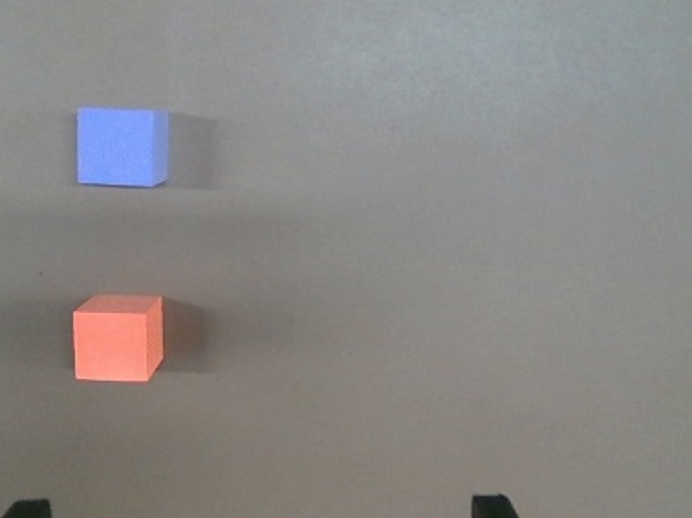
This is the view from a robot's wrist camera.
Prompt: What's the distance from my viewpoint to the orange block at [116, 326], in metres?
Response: approx. 0.593 m

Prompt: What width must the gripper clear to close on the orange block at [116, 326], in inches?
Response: approx. 2.9 in

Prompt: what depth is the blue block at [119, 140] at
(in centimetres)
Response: approx. 55.7 cm

